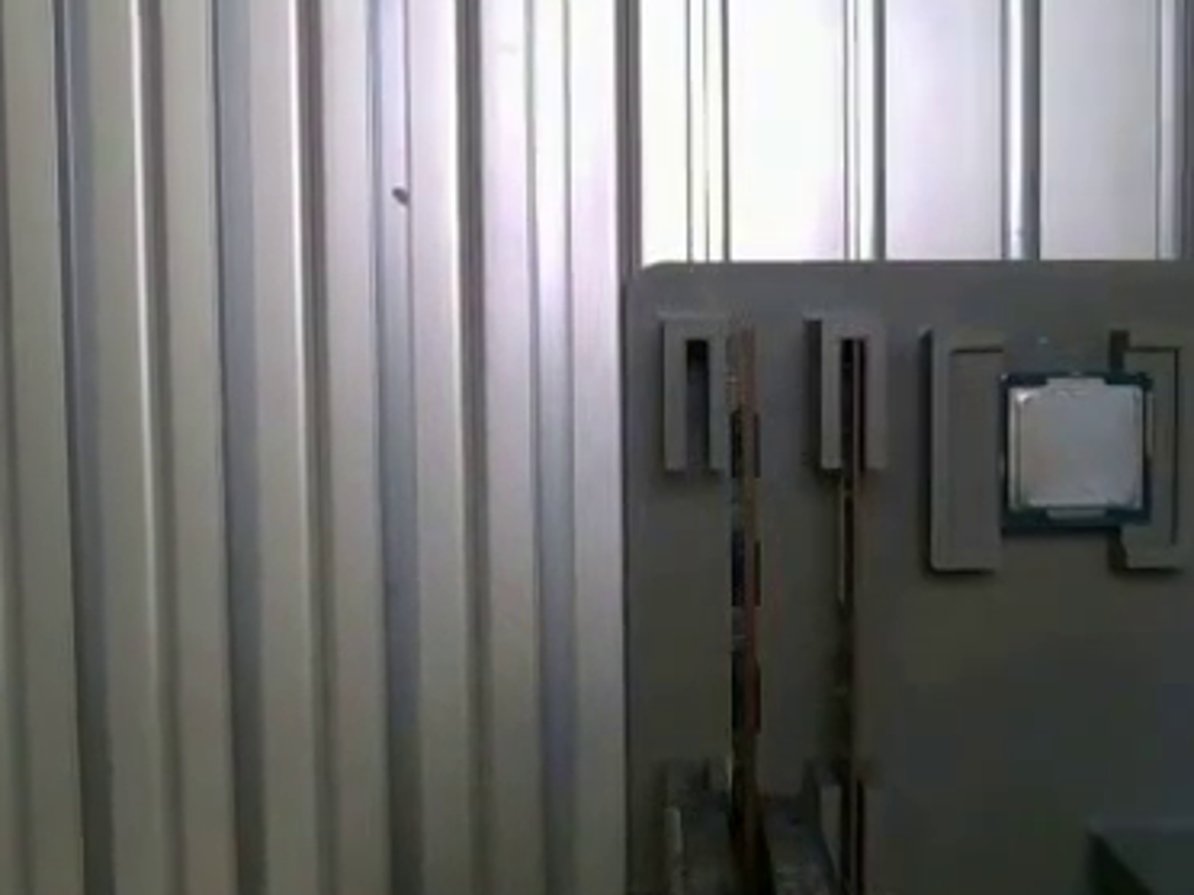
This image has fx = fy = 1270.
For the square silver processor at x=1073, y=428, the width is 3.3 cm.
The distance between the lens and the square silver processor at x=1073, y=428 is 30.1 cm.
